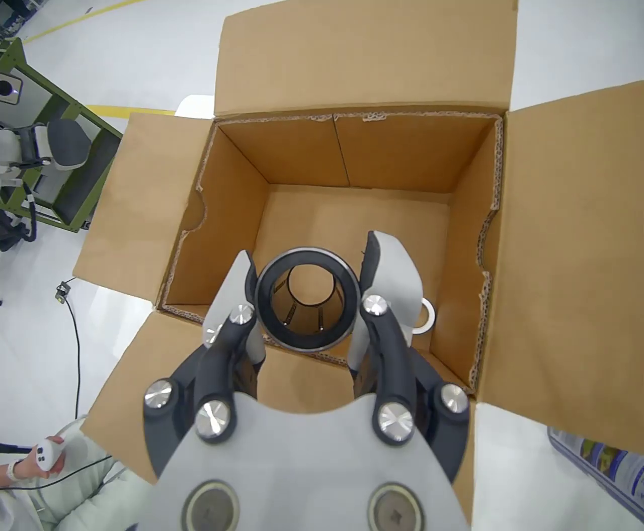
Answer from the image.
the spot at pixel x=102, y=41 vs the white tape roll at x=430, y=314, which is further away Depth comparison of the spot at pixel x=102, y=41 and the white tape roll at x=430, y=314: the farther is the spot at pixel x=102, y=41.
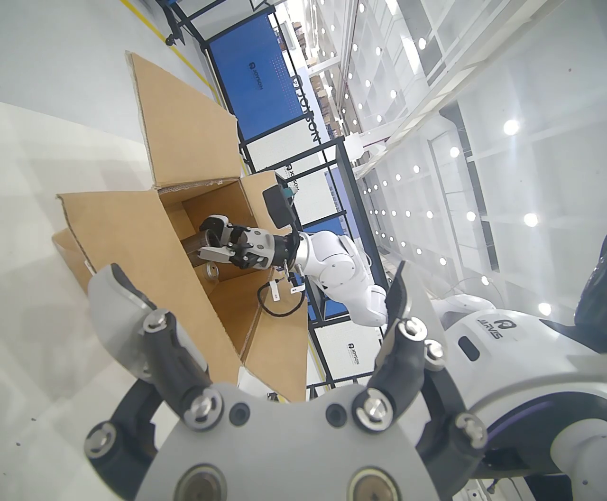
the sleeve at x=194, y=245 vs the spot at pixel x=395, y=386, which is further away Depth comparison of the sleeve at x=194, y=245 and the spot at pixel x=395, y=386: the farther is the sleeve at x=194, y=245.
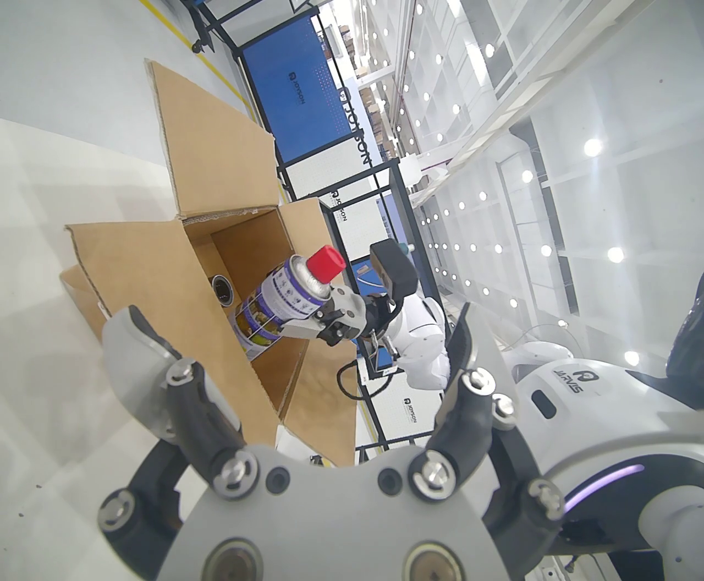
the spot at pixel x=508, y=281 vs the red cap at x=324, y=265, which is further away Depth comparison of the spot at pixel x=508, y=281 and the red cap at x=324, y=265: the farther is the spot at pixel x=508, y=281.
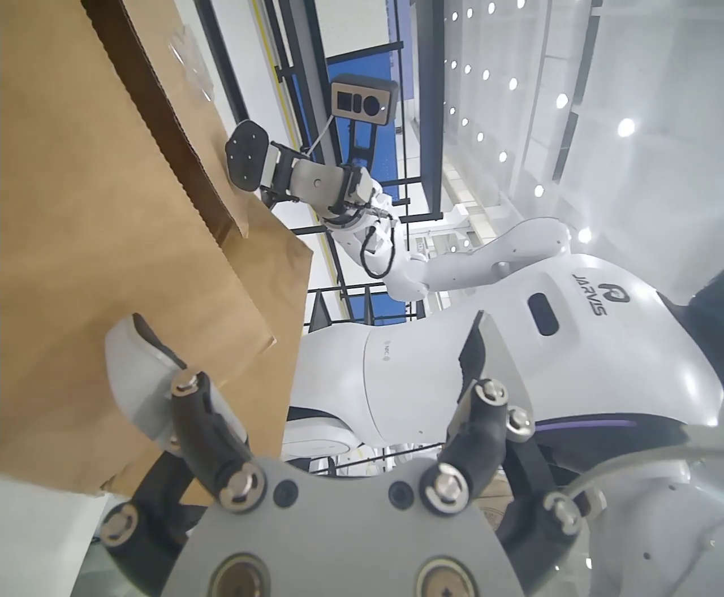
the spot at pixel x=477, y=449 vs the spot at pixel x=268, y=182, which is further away Depth comparison of the spot at pixel x=477, y=449 and the spot at pixel x=268, y=182: the farther is the spot at pixel x=268, y=182.
